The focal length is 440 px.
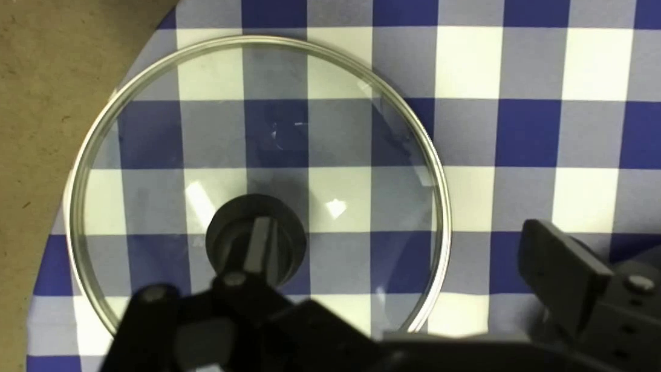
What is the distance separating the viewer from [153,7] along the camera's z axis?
3.141 feet

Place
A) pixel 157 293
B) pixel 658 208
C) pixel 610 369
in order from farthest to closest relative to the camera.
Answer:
pixel 658 208, pixel 157 293, pixel 610 369

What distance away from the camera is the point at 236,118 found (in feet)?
0.92

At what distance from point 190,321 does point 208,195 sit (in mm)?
193

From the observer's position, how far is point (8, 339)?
1086mm

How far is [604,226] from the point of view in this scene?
0.992 ft

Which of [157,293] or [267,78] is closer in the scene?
[157,293]

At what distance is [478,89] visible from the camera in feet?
0.93

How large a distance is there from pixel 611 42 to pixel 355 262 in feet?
0.70

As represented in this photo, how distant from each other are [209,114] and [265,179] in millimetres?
55

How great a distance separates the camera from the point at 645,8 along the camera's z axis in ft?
0.92

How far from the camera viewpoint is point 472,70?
28.3cm

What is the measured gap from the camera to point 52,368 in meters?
0.31

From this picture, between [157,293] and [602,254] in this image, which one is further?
[602,254]

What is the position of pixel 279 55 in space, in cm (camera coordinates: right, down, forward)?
(-3.2, -8.2, 27.6)

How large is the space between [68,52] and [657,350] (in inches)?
45.00

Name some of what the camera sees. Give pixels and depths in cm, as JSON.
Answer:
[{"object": "checked tablecloth", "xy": [529, 135], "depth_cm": 29.1}, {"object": "lid", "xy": [336, 129], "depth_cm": 28.5}]

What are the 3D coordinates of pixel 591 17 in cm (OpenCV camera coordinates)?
(16.0, -10.4, 28.0)
